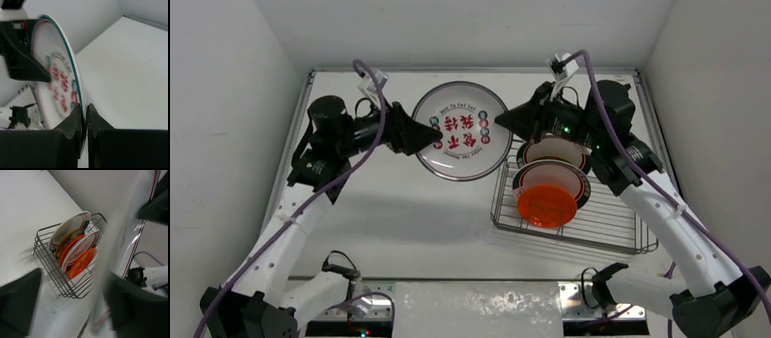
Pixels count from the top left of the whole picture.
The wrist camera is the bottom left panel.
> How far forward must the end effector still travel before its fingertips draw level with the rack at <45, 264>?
Approx. 21.1 cm
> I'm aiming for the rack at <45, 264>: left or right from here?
Left
